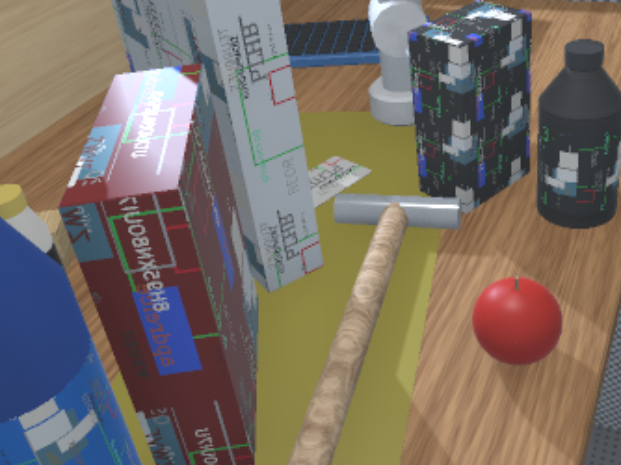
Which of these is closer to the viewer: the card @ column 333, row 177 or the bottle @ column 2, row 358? bottle
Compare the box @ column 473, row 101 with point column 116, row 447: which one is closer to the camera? point column 116, row 447
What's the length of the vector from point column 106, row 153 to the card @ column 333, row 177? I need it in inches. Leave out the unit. 14.5
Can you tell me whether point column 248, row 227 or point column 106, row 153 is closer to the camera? point column 106, row 153
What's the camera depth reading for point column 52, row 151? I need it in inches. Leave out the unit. 35.3
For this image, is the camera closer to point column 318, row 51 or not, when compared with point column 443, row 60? nope
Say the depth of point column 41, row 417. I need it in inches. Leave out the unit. 14.0
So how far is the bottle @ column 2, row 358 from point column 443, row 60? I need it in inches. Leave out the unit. 16.2
